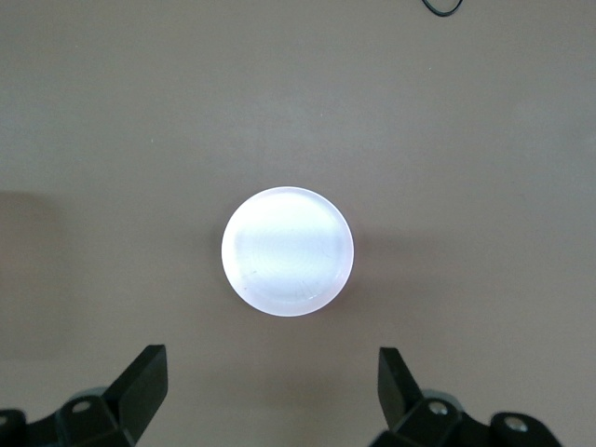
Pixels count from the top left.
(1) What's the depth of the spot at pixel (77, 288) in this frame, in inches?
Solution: 21.1 inches.
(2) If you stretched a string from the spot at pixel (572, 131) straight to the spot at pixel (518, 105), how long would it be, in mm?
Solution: 85 millimeters.
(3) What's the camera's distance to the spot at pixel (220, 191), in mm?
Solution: 515 millimeters.
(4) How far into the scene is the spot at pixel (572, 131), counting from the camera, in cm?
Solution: 49.8 centimeters.
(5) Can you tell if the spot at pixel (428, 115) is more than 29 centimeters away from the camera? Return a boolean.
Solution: True
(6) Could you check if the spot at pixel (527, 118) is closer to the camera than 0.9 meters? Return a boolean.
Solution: True
